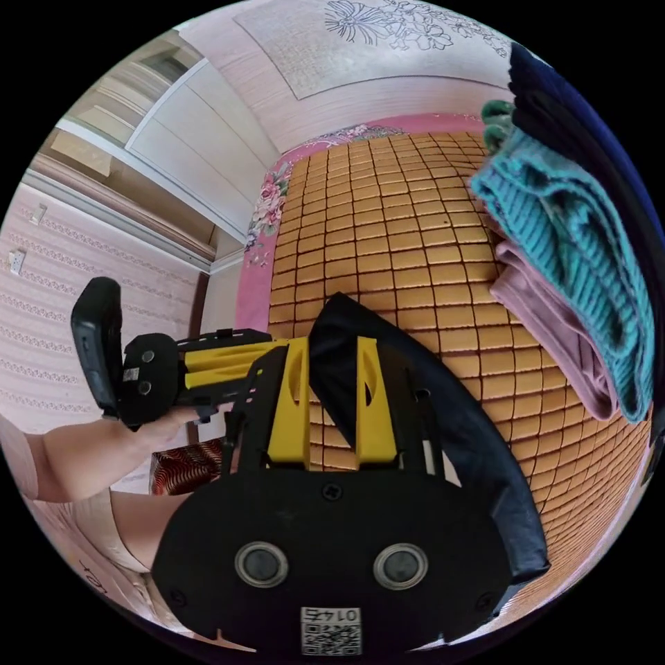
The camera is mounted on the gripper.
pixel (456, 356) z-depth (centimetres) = 17.6
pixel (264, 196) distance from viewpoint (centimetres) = 36.1
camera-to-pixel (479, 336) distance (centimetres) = 17.0
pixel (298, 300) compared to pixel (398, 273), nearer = pixel (398, 273)
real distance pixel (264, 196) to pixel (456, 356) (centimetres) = 48.3
